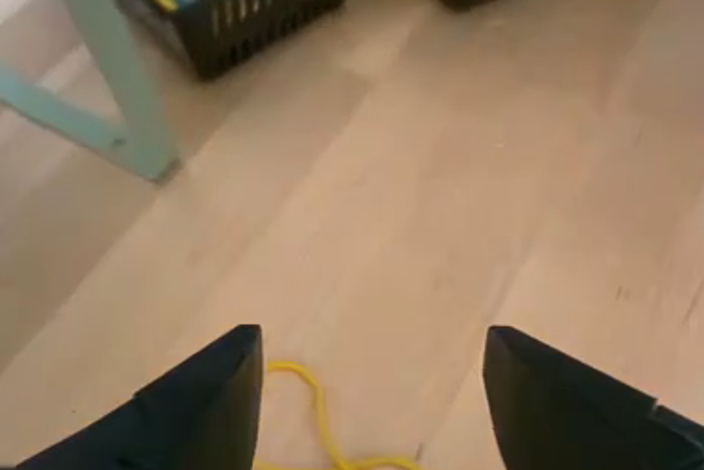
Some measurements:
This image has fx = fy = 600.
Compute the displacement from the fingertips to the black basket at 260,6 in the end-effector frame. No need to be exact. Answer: left 35 mm, up 66 mm and forward 184 mm
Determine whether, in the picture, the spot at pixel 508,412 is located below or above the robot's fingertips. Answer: below
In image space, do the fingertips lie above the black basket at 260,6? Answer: no
